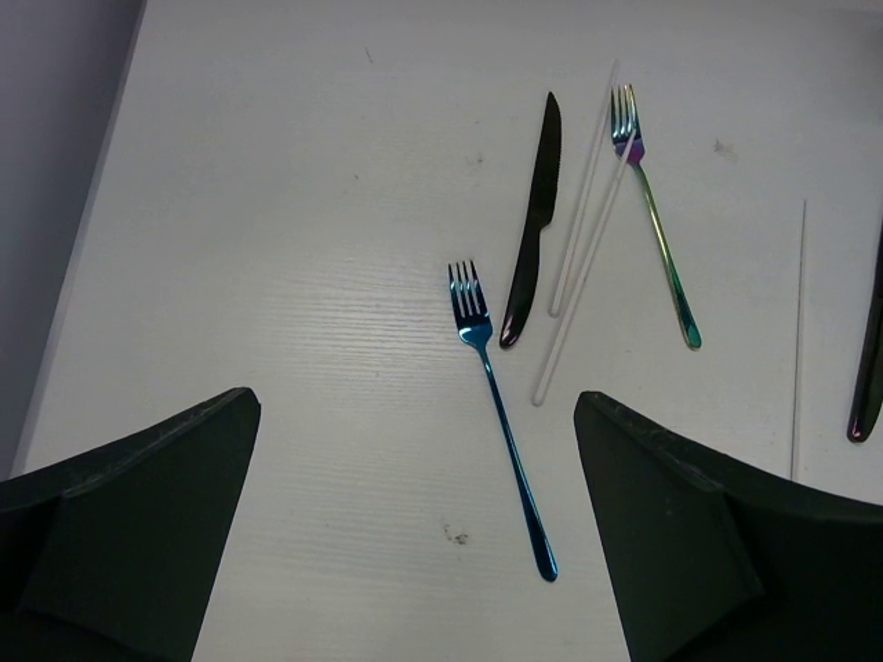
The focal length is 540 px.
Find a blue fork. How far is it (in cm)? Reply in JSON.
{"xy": [471, 309], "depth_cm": 37.4}
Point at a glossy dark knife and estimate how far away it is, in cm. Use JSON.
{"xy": [544, 186], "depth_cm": 40.2}
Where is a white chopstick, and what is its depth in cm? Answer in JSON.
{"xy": [556, 345], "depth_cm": 37.0}
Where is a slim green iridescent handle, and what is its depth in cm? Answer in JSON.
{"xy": [687, 324], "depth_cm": 37.8}
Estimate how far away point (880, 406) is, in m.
0.36
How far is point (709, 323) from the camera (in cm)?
37.9
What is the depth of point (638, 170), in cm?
41.1
